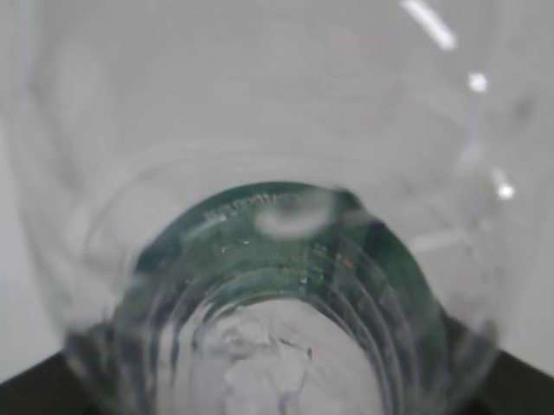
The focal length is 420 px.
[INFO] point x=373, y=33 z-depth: 34.7 cm
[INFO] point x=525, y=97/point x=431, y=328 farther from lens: point x=525, y=97
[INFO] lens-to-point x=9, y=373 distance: 28.6 cm
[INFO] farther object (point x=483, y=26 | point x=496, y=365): point x=483, y=26
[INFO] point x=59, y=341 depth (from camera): 33.4 cm
